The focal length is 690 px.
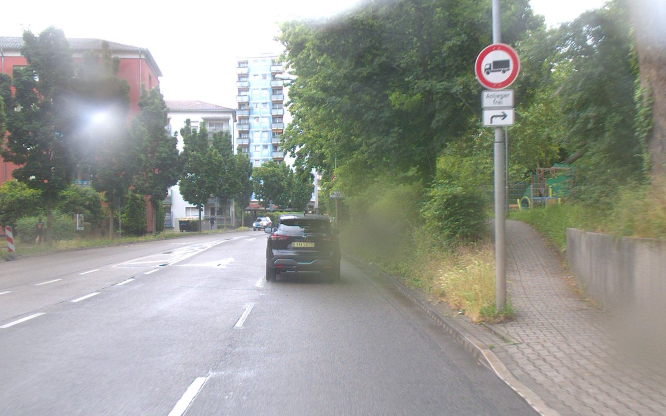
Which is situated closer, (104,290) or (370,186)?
(104,290)

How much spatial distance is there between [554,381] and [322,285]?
9862 mm

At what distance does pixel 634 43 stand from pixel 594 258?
3.11 m

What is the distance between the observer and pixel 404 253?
18.7 meters

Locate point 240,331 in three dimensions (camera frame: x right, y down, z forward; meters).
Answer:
(-1.22, 1.56, 9.16)

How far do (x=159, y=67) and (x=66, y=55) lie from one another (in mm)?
31507

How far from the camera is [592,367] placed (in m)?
6.62

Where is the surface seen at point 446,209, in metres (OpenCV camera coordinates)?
(2.38, 0.04, 14.46)

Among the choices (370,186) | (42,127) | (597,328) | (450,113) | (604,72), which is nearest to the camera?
(597,328)

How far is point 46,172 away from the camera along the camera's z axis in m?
34.7

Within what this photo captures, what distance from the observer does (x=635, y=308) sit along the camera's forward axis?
28.6ft

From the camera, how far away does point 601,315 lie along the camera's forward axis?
29.6ft

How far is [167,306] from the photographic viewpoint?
11757mm

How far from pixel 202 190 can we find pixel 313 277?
54781 millimetres

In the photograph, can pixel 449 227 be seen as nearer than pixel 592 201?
No

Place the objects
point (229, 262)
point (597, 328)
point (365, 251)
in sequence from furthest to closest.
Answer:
point (365, 251)
point (229, 262)
point (597, 328)

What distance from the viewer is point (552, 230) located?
1653cm

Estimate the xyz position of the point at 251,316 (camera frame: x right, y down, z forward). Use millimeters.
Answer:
(-1268, 1607, 10792)

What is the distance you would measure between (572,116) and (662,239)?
13.4 feet

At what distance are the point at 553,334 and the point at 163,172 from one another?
49.5m

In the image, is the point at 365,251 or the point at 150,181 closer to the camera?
the point at 365,251

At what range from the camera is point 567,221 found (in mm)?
15448

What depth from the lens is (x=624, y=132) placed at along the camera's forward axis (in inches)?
426
